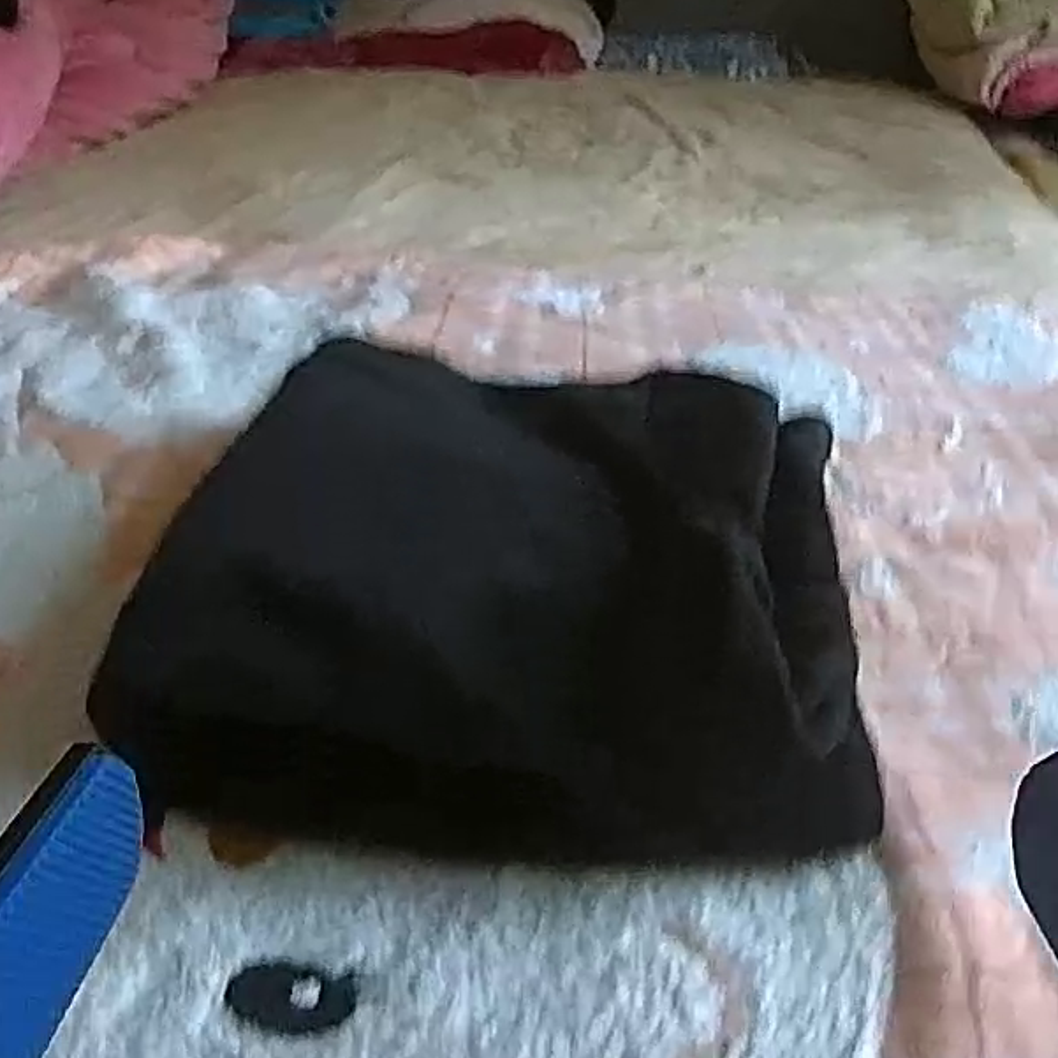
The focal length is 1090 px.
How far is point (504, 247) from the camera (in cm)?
78.4
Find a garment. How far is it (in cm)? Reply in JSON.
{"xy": [463, 620], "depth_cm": 26.0}
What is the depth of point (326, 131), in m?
1.209
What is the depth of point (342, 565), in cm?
26.7
